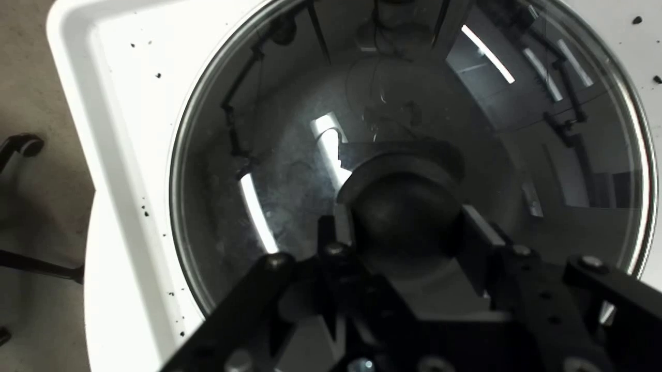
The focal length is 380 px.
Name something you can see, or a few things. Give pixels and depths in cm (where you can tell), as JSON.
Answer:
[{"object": "dark knob", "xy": [406, 206], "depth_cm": 15.2}, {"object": "lid", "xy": [258, 139]}]

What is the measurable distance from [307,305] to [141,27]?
12.03 inches

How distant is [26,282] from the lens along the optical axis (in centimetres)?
131.1

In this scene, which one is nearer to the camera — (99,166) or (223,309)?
(223,309)

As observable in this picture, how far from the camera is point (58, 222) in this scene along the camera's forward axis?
1248 millimetres

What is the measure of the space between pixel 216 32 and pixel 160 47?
0.169 feet

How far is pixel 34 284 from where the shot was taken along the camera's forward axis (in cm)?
131.0

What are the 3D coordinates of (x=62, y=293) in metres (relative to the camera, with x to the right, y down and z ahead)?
(-0.925, 0.369, 1.307)

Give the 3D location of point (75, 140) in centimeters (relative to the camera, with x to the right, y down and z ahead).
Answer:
(-79.5, -14.3, 118.3)

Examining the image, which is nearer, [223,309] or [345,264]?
[223,309]

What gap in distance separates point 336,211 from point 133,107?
270 mm

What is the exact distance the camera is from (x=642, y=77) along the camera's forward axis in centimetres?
28.4

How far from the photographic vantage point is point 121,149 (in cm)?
35.3

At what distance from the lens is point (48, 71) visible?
1142 mm

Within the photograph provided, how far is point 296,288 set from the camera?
0.113 meters

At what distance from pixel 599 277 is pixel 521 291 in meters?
0.032

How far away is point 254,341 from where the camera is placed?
0.291ft
